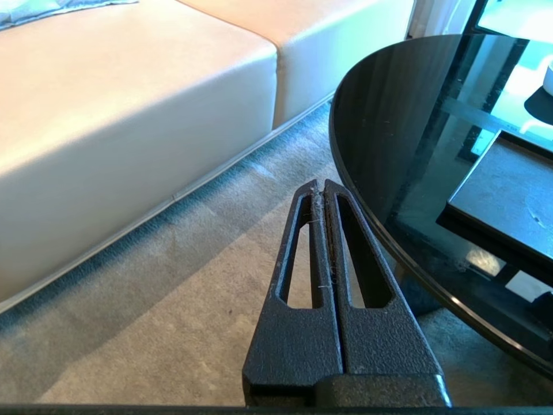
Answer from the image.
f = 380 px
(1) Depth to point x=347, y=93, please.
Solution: 0.721 meters
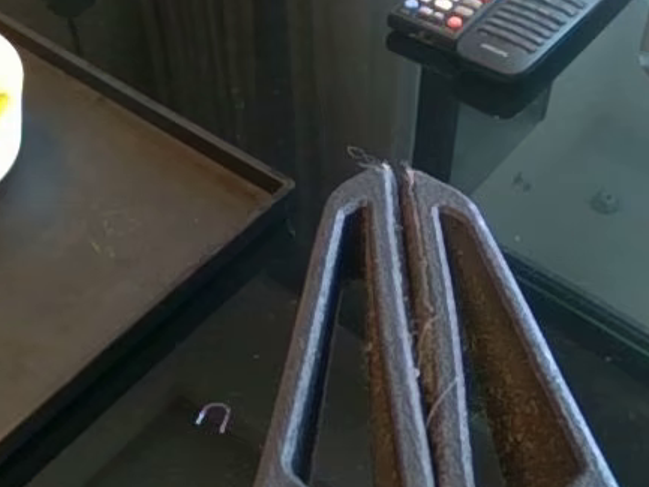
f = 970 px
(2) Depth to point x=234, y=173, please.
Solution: 0.503 meters
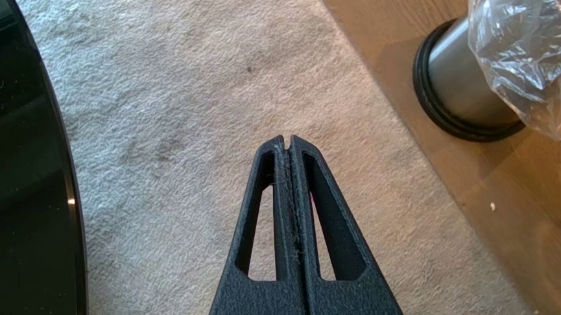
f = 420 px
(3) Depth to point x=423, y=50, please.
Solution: 0.772 meters
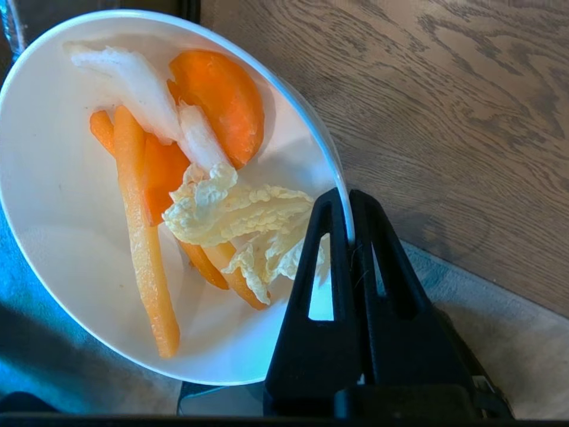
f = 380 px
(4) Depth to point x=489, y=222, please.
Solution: 0.602 meters
